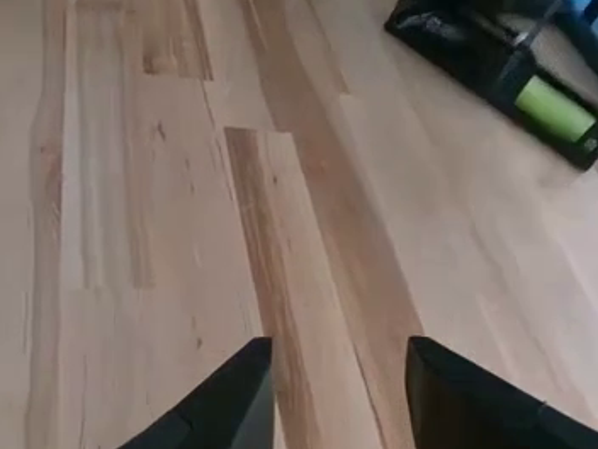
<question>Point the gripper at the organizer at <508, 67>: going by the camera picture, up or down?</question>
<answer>Up.</answer>
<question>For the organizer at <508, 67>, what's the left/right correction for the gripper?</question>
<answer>Right: 158 mm.</answer>
